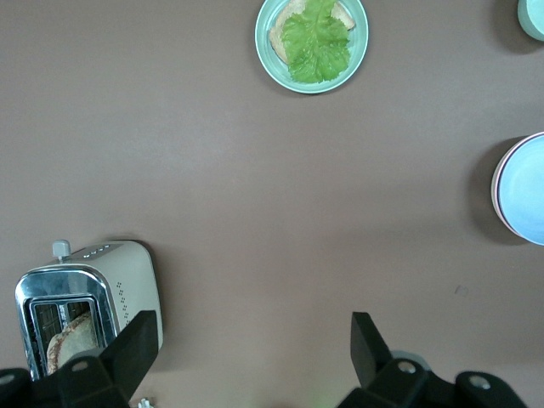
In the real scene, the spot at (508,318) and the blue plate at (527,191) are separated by 25.7 centimetres, point to point.
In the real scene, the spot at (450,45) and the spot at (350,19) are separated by 18.8 centimetres, point to point.
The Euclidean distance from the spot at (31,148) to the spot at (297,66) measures 53.9 centimetres.
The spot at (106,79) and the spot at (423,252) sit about 69.2 centimetres from each other.
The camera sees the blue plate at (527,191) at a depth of 60.0 centimetres.
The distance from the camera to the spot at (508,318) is 65.5 centimetres.
